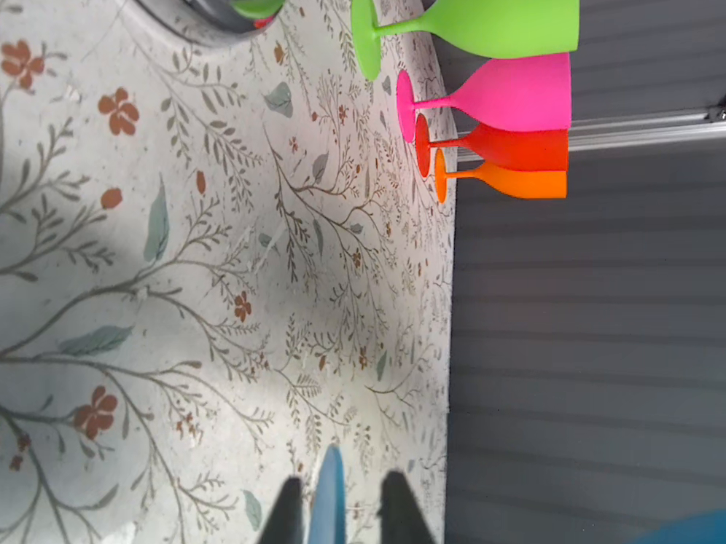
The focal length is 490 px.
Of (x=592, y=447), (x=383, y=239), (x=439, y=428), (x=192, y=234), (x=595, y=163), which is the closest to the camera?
(x=192, y=234)

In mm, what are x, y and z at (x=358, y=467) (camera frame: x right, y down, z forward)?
(-4, 138, 394)

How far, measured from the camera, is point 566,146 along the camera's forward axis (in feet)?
1.72

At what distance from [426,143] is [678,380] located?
0.48 metres

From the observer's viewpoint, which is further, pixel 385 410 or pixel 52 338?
pixel 385 410

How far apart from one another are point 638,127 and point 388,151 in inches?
23.42

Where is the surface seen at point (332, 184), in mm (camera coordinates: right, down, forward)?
(-22, -60, 349)

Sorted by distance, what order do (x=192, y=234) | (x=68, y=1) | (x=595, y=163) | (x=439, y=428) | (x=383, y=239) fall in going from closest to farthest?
(x=68, y=1) → (x=192, y=234) → (x=383, y=239) → (x=439, y=428) → (x=595, y=163)

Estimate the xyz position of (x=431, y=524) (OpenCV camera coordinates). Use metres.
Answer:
(0.080, 0.281, 0.626)

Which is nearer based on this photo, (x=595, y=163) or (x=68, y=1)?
(x=68, y=1)

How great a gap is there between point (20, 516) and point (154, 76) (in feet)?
0.47

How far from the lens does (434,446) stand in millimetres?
645

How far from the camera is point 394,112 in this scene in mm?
497

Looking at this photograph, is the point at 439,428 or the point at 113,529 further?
the point at 439,428

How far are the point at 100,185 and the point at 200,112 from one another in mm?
63

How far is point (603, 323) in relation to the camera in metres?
0.78

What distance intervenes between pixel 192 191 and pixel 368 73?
26.3 centimetres

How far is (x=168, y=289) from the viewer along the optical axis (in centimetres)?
19.3

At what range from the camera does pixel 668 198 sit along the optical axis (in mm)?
814

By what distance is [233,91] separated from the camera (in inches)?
9.12

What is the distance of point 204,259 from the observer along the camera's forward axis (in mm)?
213

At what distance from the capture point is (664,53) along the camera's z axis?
0.72 metres

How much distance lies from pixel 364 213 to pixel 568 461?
1.731ft
